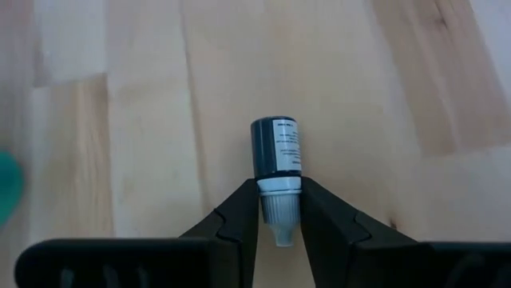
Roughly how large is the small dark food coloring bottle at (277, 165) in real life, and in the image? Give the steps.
True size ≈ 4.6 cm
Endpoints: (273, 117), (284, 246)
Size in pixels = √((284 − 273)² + (246 − 117)²) = 129 px
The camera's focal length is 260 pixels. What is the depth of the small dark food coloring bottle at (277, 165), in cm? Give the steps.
Distance = focal length × true size / size in pixels = 260 × 4.6 / 129 = 9.3 cm
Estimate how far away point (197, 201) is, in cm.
11.0
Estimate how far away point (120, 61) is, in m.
0.123
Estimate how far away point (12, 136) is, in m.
0.125
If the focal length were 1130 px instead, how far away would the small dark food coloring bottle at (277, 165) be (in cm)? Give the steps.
Distance = focal length × true size / size in pixels = 1130 × 4.6 / 129 = 40.3 cm
